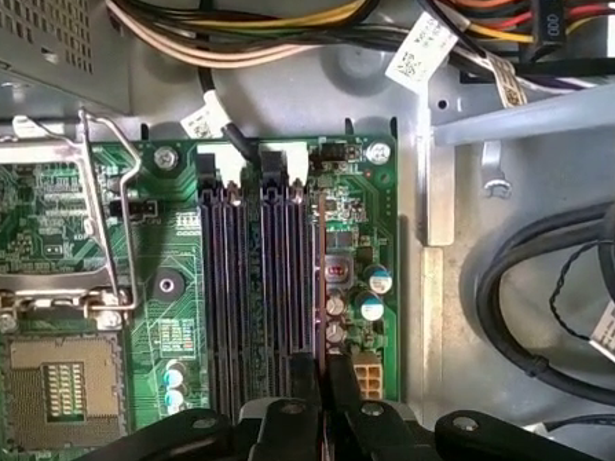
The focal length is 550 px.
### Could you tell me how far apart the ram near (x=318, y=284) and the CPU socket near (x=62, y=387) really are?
About 97 millimetres, straight-line.

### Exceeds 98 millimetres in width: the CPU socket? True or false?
false

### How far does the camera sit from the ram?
Somewhere near 183 millimetres.

